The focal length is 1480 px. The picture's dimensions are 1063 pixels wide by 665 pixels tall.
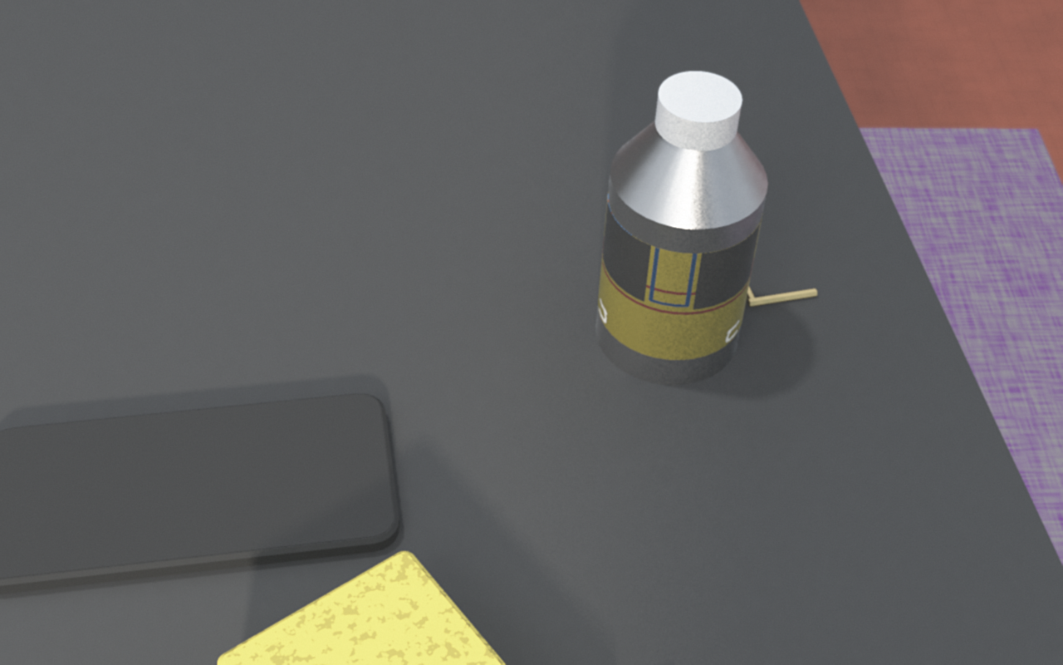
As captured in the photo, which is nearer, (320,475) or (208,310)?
(320,475)

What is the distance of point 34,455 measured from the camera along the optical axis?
0.552m

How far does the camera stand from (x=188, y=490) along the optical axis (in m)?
0.543

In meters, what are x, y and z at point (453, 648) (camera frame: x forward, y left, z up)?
(0.467, 0.024, -0.100)

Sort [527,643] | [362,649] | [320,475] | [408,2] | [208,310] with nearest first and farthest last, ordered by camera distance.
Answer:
1. [362,649]
2. [527,643]
3. [320,475]
4. [208,310]
5. [408,2]

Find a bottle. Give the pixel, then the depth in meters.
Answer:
[680,236], 0.541 meters

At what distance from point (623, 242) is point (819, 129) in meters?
0.202

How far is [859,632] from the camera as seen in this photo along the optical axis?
0.520m

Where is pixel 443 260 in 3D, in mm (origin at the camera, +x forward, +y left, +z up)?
(645, 39, 31)

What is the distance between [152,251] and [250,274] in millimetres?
46

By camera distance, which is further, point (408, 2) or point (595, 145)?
point (408, 2)

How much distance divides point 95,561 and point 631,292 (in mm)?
221

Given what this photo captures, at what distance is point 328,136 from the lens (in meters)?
0.702

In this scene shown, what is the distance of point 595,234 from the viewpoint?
0.660m

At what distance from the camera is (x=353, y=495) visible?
544 mm

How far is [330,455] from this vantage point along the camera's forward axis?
557 mm

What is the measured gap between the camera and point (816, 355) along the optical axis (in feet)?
2.011

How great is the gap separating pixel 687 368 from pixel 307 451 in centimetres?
15.4
